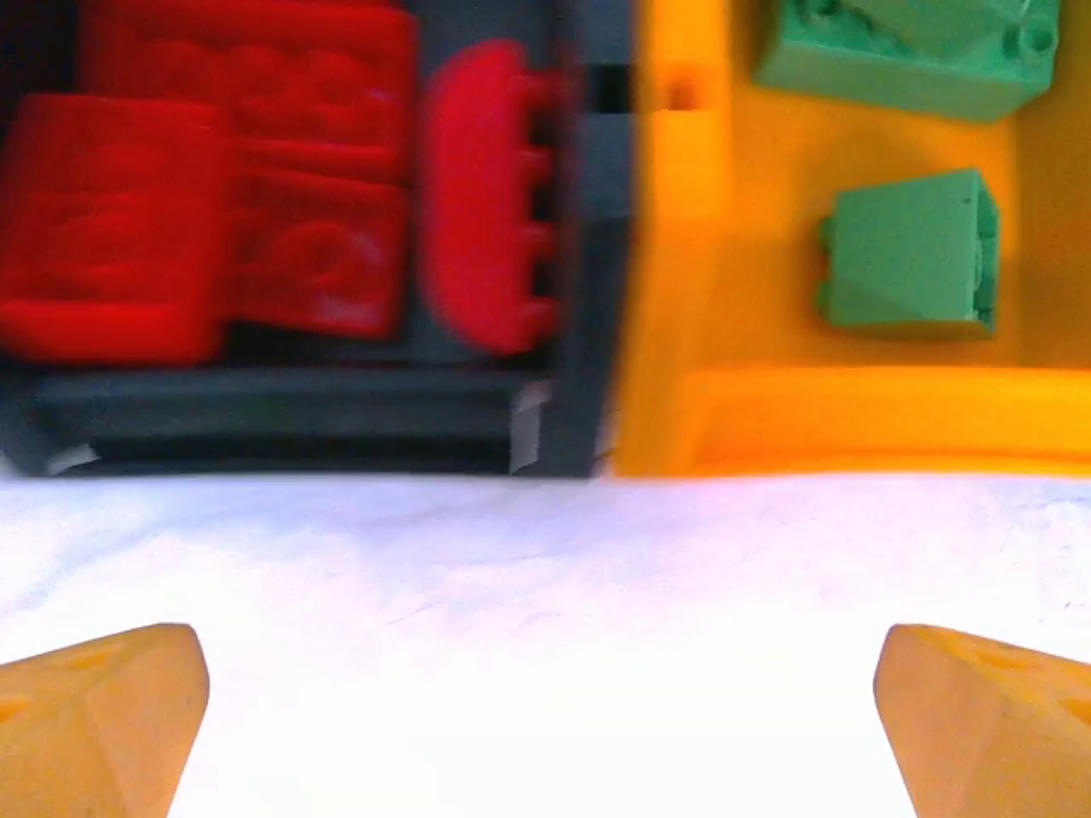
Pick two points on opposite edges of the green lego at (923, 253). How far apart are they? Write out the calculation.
True span ≈ 3.6 cm
Endpoints: (831, 253), (998, 253)
Apparent span = 998 - 831 = 167 px
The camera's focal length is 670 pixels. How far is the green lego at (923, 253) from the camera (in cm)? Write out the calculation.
Depth = focal length · true span / apparent span = 670 · 3.6 / 167 = 14.4 cm
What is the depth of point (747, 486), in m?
0.169
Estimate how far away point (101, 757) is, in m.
0.073
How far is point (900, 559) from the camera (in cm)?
16.9
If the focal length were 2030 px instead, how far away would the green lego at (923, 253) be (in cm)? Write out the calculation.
Depth = focal length · true span / apparent span = 2030 · 3.6 / 167 = 43.8 cm
